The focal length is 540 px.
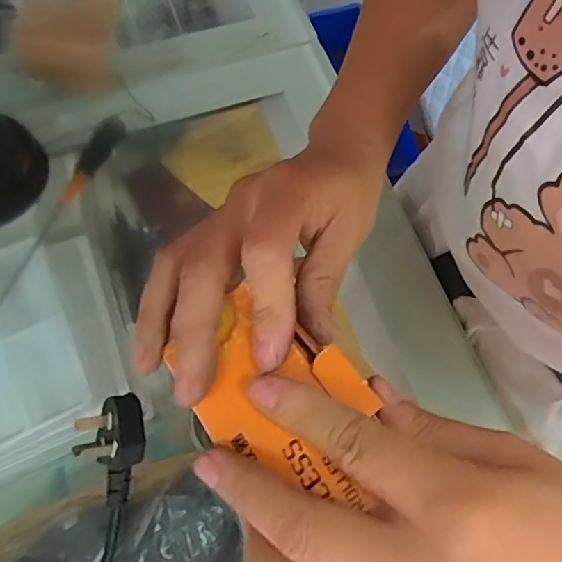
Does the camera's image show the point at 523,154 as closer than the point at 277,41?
Yes

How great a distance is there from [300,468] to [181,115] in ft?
1.08

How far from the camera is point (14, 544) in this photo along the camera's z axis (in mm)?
560

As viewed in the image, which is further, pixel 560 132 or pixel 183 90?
pixel 183 90

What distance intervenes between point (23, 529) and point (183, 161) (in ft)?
1.43

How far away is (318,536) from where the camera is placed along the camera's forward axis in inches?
6.54

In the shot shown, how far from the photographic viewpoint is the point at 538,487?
158 millimetres

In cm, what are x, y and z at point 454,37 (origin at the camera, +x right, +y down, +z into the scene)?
(10.1, -14.3, 29.0)

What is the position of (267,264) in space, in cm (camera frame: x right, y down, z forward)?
(-0.4, -0.6, 19.3)

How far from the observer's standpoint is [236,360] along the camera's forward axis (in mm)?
209

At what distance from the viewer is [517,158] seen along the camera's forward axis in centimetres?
20.3

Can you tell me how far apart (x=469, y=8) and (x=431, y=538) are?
26.5 centimetres

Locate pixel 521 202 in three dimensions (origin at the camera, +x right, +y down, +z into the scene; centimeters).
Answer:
(10.1, -3.3, 21.2)

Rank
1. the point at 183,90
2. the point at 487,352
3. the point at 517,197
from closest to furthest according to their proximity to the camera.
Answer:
the point at 517,197 → the point at 487,352 → the point at 183,90

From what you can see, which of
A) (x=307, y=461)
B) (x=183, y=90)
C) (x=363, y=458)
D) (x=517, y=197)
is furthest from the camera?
(x=183, y=90)

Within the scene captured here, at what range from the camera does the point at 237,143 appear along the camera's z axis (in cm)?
74.6

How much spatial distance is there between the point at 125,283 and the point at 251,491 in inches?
20.51

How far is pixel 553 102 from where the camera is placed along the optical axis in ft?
0.59

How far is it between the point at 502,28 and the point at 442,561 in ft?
0.60

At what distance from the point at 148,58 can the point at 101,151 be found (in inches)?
4.29

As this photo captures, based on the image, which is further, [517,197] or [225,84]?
[225,84]

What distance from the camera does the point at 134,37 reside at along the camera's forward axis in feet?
1.86

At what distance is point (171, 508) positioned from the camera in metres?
0.55
